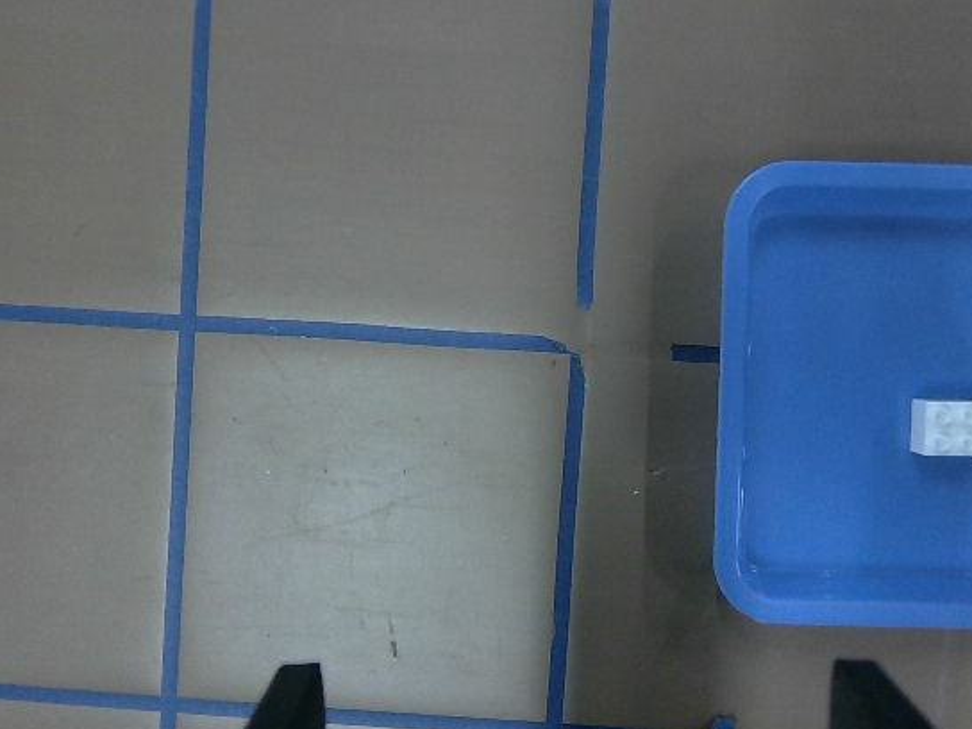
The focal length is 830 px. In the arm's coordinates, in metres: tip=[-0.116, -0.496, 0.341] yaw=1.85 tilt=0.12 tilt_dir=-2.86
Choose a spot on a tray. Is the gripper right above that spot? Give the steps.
Tray: at (906, 611)
Going straight down, the gripper lands at: (544, 468)
Gap right in the image: about 0.209 m
Gap up in the image: about -0.086 m
Image right, in the arm's axes = (cos(yaw), sin(yaw)) = (cos(1.85), sin(1.85)) = (-0.276, 0.961)
Image up, in the arm's axes = (-sin(yaw), cos(yaw)) = (-0.961, -0.276)
Move = gap right * image right + gap up * image up = 0.209 * (-0.276, 0.961) + (-0.086) * (-0.961, -0.276) = (0.025, 0.225) m
New position = tip + move = (-0.116, -0.496) + (0.025, 0.225) = (-0.091, -0.271) m
Distance to move = sqrt(0.025^2 + 0.225^2) = 0.226 m
Lined up (within 0.02 m)? 0.226 >= 0.02, so no
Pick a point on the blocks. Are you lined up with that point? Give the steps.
Blocks: at (971, 433)
Going straight down, the gripper lands at: (544, 468)
Gap right in the image: about 0.250 m
Gap up in the image: about 0.018 m
Image right, in the arm's axes = (cos(yaw), sin(yaw)) = (cos(1.85), sin(1.85)) = (-0.276, 0.961)
Image up, in the arm's axes = (-sin(yaw), cos(yaw)) = (-0.961, -0.276)
Move = gap right * image right + gap up * image up = 0.250 * (-0.276, 0.961) + 0.018 * (-0.961, -0.276) = (-0.086, 0.235) m
New position = tip + move = (-0.116, -0.496) + (-0.086, 0.235) = (-0.202, -0.261) m
Distance to move = sqrt((-0.086)^2 + 0.235^2) = 0.250 m
Lined up (within 0.02 m)? 0.250 >= 0.02, so no
